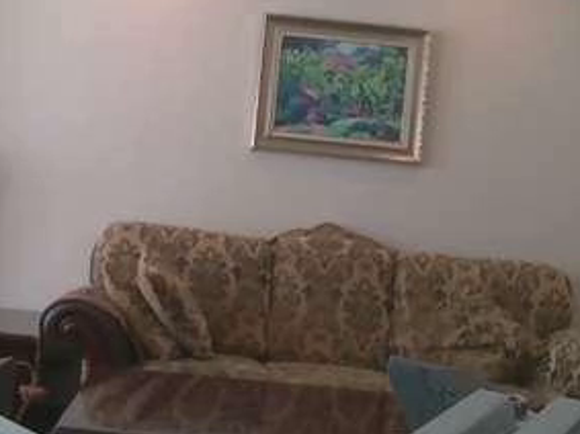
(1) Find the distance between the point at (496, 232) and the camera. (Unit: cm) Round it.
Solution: Its depth is about 377 cm.
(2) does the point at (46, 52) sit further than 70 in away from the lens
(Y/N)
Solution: Y
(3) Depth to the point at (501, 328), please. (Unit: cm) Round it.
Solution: Approximately 326 cm.
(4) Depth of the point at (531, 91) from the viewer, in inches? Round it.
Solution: About 150 in.
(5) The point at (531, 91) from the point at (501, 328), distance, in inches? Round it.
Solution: Close to 46 in.
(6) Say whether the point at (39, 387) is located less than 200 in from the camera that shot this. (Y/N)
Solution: Y
